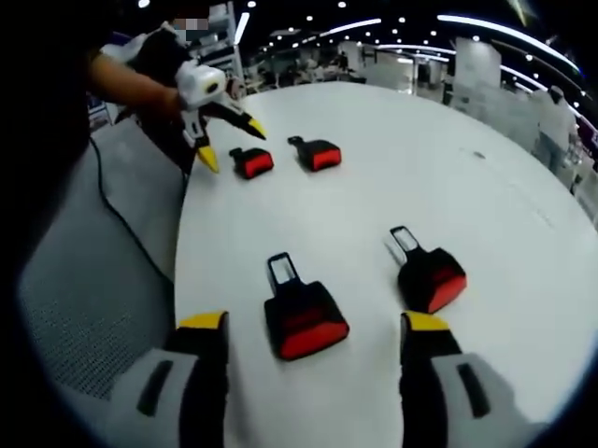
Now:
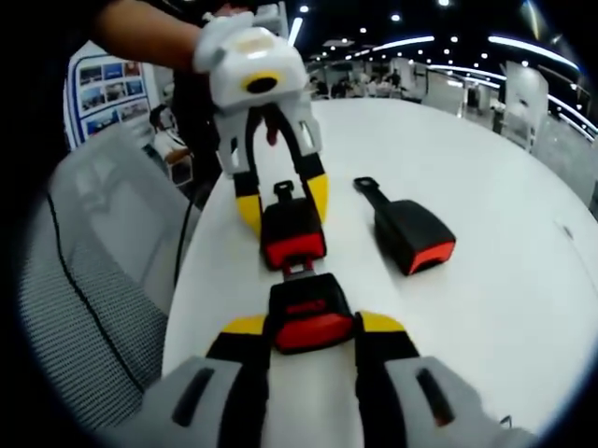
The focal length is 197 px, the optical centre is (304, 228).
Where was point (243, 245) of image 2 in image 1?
[223, 179]
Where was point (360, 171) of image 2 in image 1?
[292, 135]
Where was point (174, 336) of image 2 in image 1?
[185, 229]
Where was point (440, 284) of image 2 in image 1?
[336, 173]
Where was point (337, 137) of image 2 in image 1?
[279, 117]
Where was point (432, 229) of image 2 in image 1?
[325, 146]
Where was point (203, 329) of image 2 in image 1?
[205, 217]
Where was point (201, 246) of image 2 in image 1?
[195, 187]
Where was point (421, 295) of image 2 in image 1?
[324, 178]
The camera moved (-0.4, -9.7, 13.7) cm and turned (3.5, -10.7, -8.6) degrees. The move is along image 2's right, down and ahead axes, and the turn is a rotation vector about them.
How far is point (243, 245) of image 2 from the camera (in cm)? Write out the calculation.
In image 1: (223, 179)
Lens distortion: too large to triangulate
Depth ≈ 19.5 cm
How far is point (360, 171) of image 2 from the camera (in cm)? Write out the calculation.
In image 1: (292, 135)
Lens distortion: too large to triangulate
Depth ≈ 28.3 cm
